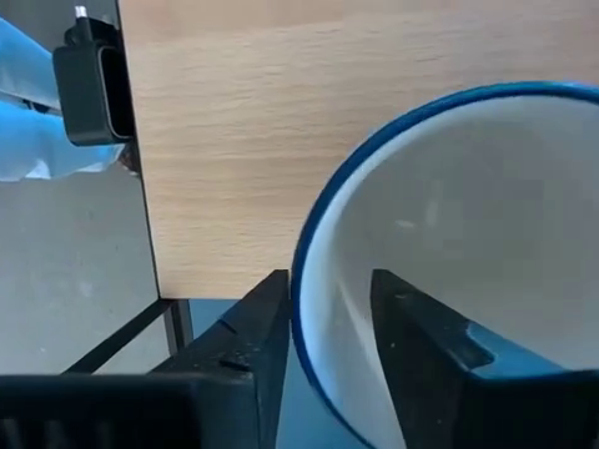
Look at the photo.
The estimated depth of the black block near (92,75) from the camera is 17.9 centimetres.
Between pixel (115,49) and pixel (544,26), the one lying at greater depth is pixel (115,49).
Pixel (492,79) lies at roughly 16.0 centimetres from the camera.
The range from the camera to pixel (65,317) is 118.5 centimetres.
Relative to the camera, pixel (184,38) sits at a depth of 17.7 centimetres.
The distance from the camera to pixel (403,339) is 8.3 centimetres.
In camera coordinates, pixel (94,321) has a depth of 116.9 centimetres.
